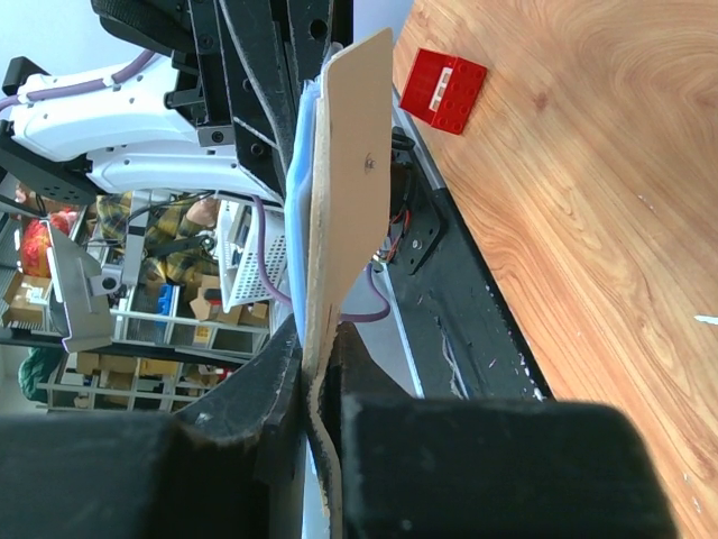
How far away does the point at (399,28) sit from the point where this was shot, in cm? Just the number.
68.5
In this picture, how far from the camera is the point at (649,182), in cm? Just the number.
27.1
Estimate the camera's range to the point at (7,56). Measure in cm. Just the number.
64.3
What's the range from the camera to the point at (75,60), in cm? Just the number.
65.7
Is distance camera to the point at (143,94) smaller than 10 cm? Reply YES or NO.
NO.
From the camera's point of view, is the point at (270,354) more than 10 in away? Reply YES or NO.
NO.
